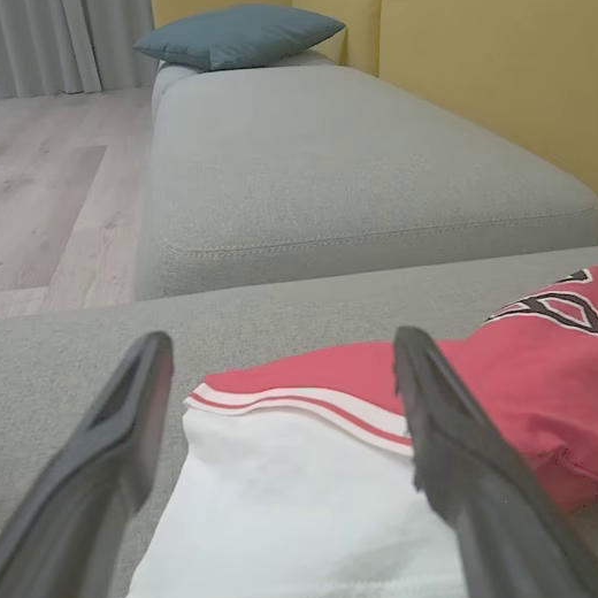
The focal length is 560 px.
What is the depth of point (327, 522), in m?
0.205
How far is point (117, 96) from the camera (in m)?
3.286
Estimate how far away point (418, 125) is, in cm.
86.4
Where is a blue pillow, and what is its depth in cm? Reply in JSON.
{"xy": [240, 36], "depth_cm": 156.2}
